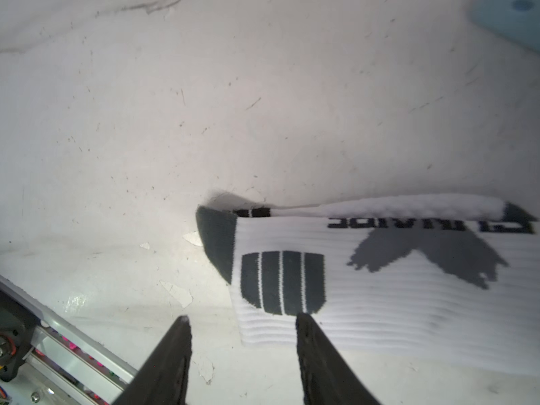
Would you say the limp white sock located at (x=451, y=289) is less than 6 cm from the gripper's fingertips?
No
